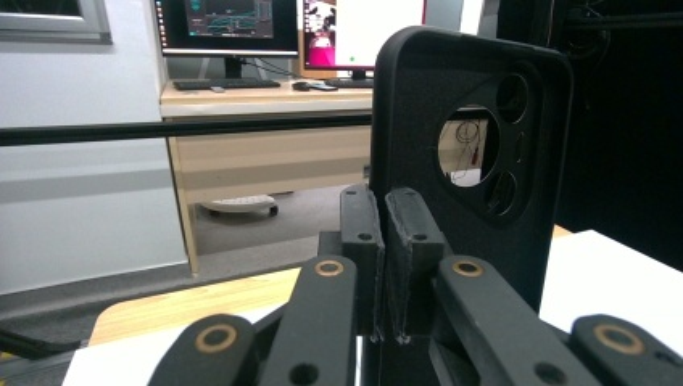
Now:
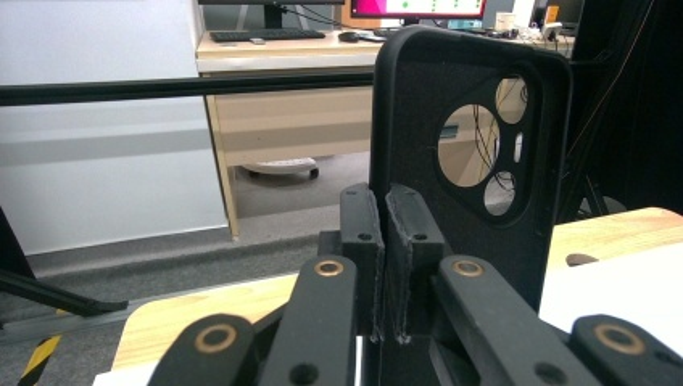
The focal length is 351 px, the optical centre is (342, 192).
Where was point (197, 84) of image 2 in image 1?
[160, 127]
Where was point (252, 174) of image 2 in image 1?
[212, 213]
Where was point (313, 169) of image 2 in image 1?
[272, 207]
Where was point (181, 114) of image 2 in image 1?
[142, 156]
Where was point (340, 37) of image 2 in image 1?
[294, 86]
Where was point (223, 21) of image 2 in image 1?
[185, 72]
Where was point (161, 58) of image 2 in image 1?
[126, 104]
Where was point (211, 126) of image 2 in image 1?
[173, 166]
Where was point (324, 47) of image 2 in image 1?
[280, 95]
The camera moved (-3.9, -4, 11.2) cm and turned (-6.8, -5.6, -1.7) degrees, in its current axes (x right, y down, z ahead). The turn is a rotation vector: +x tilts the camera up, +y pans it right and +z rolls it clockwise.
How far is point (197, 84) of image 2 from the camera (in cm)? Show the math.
Same point in image 1: (160, 127)
Lens distortion: small
Without the rotation = (160, 127) rotated by (6.8, 5.6, 1.7) degrees = (199, 82)
Parallax in x = 199 - 197 = 2 px, too small to triangulate
Depth by eye ≈ 86.1 cm
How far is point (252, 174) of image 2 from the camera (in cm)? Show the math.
Same point in image 1: (212, 213)
Lens distortion: small
Without the rotation = (212, 213) rotated by (6.8, 5.6, 1.7) degrees = (250, 168)
Parallax in y = 168 - 174 = -6 px, too small to triangulate
Depth by eye ≈ 197.6 cm
